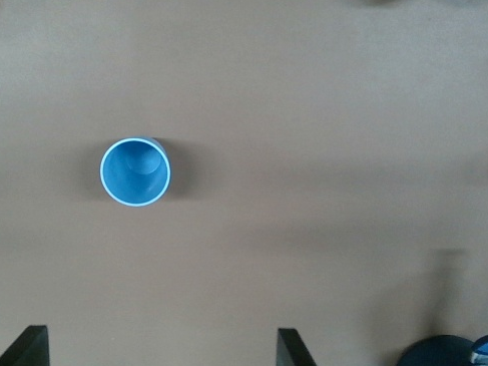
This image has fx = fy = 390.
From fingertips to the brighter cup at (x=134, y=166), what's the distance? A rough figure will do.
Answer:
The fingertips are 40 centimeters from the brighter cup at (x=134, y=166).
